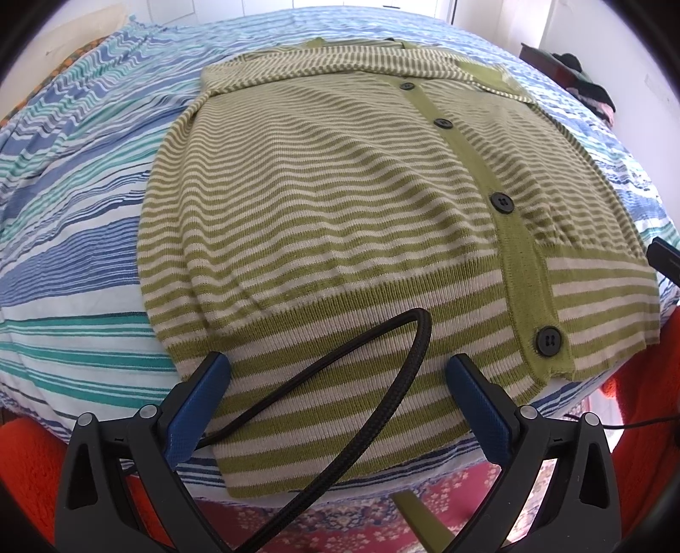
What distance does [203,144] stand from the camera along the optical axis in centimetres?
15.2

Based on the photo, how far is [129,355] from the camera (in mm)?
93

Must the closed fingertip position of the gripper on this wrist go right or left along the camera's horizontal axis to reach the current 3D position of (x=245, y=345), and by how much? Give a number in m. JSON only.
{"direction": "left", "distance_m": 0.034}

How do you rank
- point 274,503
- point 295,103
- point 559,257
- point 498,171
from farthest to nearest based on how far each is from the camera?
point 295,103 → point 498,171 → point 559,257 → point 274,503

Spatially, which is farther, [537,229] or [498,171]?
[498,171]

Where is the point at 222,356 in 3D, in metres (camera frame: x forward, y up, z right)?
(0.090, -0.029, -0.043)

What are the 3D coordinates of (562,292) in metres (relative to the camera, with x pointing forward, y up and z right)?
(0.100, -0.006, 0.119)

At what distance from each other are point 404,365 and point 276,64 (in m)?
0.372

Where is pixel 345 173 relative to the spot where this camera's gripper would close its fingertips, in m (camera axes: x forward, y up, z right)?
(0.002, 0.093, 0.005)

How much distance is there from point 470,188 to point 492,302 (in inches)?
2.61

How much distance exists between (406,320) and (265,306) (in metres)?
0.054

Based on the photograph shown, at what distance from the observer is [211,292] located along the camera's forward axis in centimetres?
9.8

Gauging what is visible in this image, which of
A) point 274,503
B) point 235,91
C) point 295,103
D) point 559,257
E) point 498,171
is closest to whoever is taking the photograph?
point 274,503

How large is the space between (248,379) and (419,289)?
0.075 meters

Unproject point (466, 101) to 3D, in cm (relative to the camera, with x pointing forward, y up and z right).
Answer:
(20.3, 18.8, 13.5)

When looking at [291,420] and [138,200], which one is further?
[138,200]

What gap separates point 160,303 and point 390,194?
12.0 centimetres

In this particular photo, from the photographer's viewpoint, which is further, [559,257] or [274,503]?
[559,257]

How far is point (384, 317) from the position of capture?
0.098 meters

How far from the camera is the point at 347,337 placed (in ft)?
0.312

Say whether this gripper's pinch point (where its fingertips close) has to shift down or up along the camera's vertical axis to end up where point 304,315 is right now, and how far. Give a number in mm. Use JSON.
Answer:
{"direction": "up", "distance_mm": 22}

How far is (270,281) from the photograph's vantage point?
10.3 centimetres

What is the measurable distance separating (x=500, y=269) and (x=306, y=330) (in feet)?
0.296

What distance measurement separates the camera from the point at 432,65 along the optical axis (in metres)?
0.239

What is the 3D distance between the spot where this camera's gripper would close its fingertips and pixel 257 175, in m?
0.104

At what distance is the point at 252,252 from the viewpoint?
10.8cm

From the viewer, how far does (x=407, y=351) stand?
0.093 m
